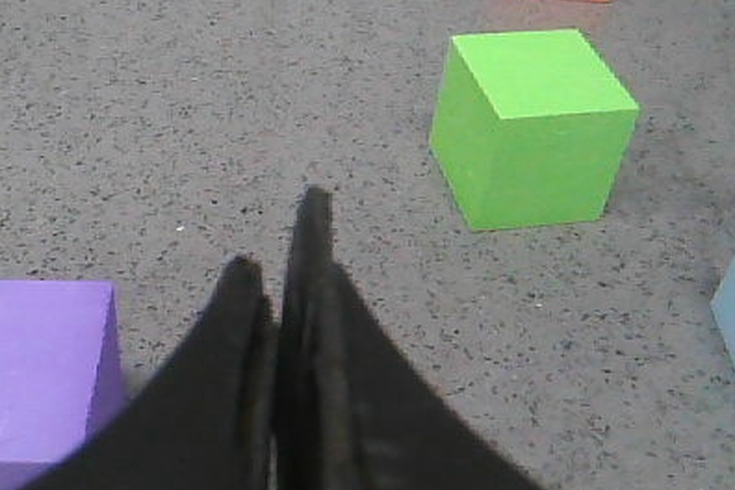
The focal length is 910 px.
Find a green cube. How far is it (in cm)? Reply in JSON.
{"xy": [535, 119], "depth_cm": 35.6}
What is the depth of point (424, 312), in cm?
35.3
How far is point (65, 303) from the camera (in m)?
0.27
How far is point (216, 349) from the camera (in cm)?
9.6
